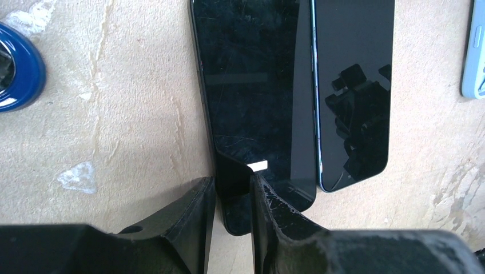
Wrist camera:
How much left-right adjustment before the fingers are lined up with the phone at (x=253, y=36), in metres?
Right by 0.012m
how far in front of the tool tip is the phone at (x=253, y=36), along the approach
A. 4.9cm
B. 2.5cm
A
